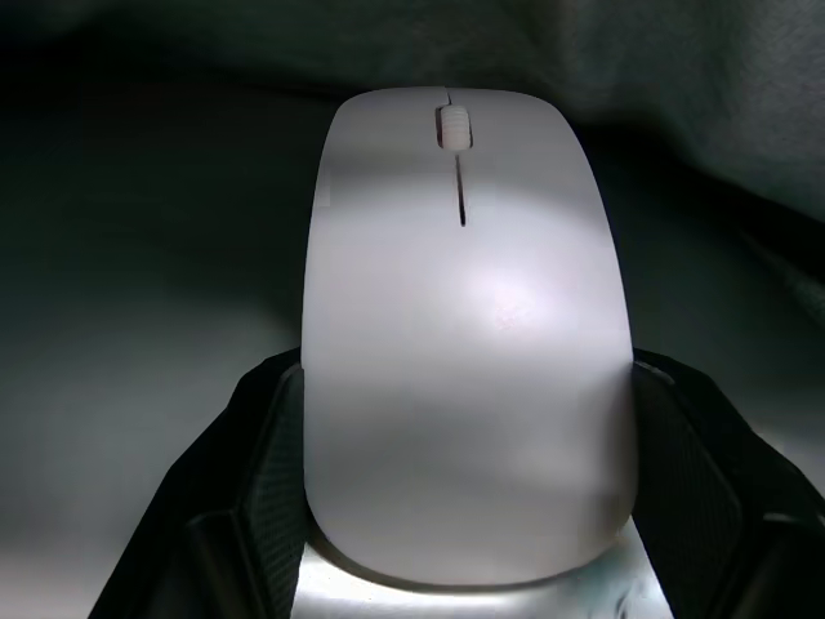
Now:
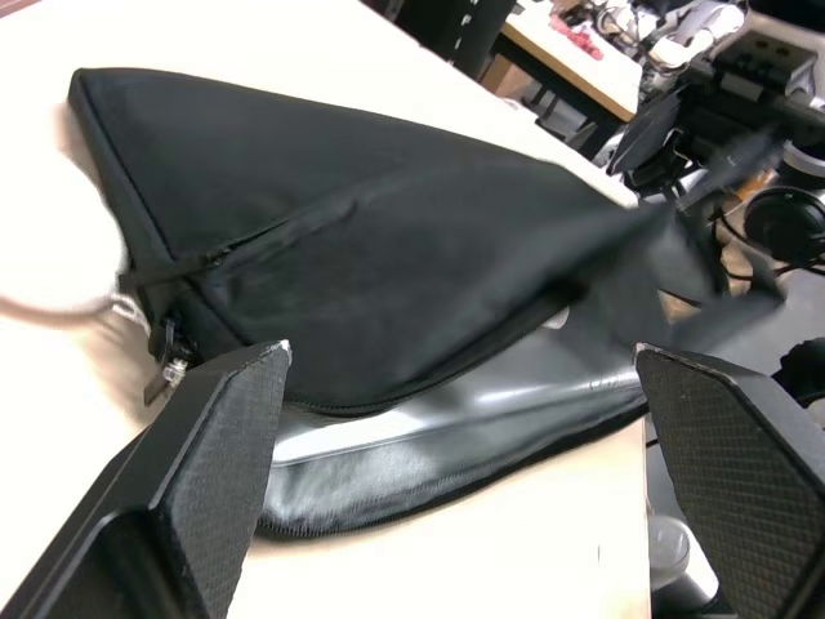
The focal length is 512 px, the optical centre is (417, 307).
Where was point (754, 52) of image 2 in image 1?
out of view
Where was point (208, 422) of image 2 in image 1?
on the gripper
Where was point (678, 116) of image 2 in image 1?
out of view
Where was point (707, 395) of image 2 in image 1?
on the gripper
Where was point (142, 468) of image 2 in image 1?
on the gripper
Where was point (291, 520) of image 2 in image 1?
out of view
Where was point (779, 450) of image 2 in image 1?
on the gripper
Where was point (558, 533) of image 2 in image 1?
out of view
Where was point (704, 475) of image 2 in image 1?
on the gripper
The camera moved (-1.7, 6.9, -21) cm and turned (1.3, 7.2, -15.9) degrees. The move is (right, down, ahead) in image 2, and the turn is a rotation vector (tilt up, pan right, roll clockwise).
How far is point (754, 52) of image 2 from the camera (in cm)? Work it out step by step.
Same point in image 1: out of view, so can't triangulate
Depth ≈ 23.8 cm
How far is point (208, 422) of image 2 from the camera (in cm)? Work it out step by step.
Same point in image 1: it moves with the camera, so can't triangulate
Depth ≈ 6.7 cm
